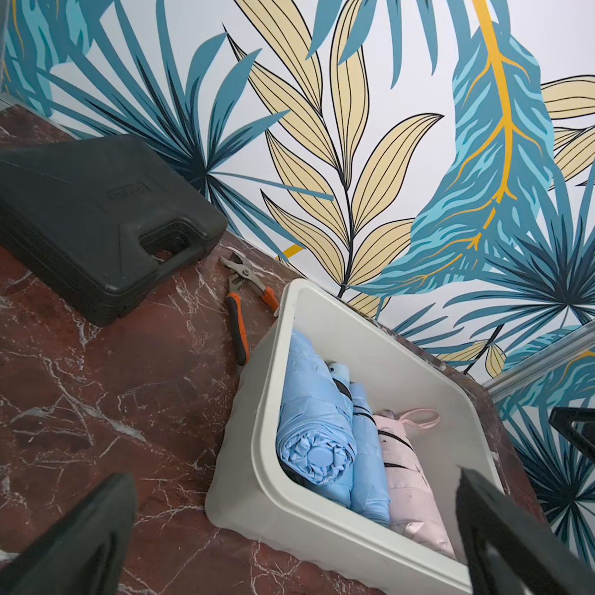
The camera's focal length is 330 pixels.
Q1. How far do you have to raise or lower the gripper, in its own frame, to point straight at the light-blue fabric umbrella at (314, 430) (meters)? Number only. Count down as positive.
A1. 0.110

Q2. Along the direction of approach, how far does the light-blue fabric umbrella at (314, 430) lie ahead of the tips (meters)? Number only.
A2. 0.119

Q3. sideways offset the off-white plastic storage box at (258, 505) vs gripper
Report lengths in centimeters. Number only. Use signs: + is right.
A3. -2.3

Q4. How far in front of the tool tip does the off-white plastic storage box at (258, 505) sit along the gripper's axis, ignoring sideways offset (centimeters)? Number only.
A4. 8.0

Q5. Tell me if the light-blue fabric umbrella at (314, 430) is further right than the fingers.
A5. yes

